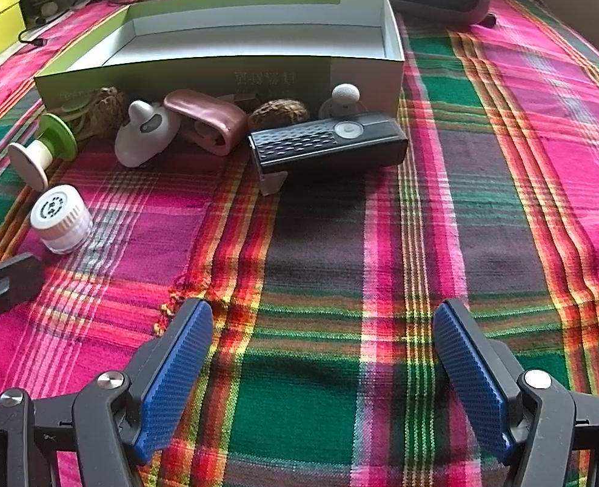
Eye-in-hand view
Seen from the camera, the open box near (226,78) lies at a depth of 18 cm.
Seen from the camera, of the surface at (250,68) and the surface at (432,295) the further one is the surface at (250,68).
The surface at (103,270) has a depth from the camera of 14 cm.
The camera's distance to the surface at (517,159) is greater than its distance to the surface at (384,290) by 4 cm.
